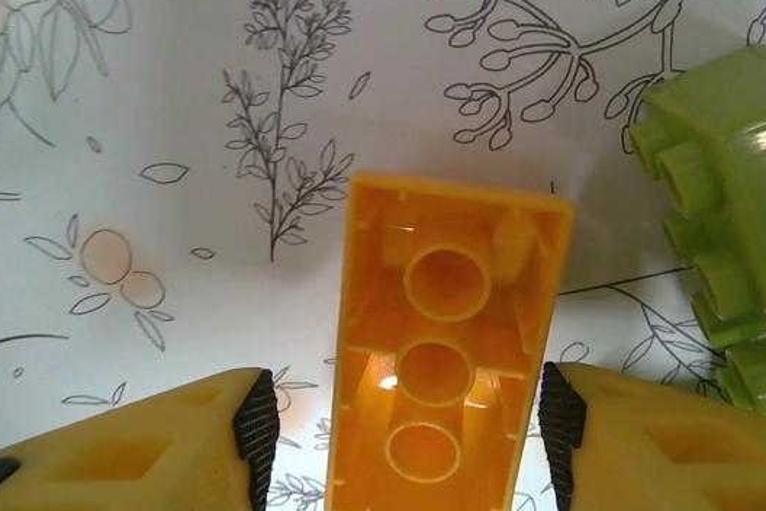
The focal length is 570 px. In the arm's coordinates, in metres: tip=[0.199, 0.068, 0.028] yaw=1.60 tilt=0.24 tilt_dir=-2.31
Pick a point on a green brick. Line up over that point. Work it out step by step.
Green brick: pixel (760, 235)
Spot straight below the gripper: (408, 391)
Gap right in the image ≈ 0.044 m
Gap up in the image ≈ 0.034 m
Image right, in the arm's axes = (cos(yaw), sin(yaw)) = (cos(1.60), sin(1.60)) = (-0.029, 1.000)
Image up, in the arm's axes = (-sin(yaw), cos(yaw)) = (-1.000, -0.029)
Move = gap right × image right + gap up × image up = 0.044 × (-0.029, 1.000) + 0.034 × (-1.000, -0.029) = (-0.035, 0.043) m
Goal = tip + move = (0.199, 0.068) + (-0.035, 0.043) = (0.164, 0.111) m
Length of the move = √((-0.035)² + 0.043²) = 0.055 m
Lined up to begin with (within 0.02 m)? 0.055 ≥ 0.02, so no
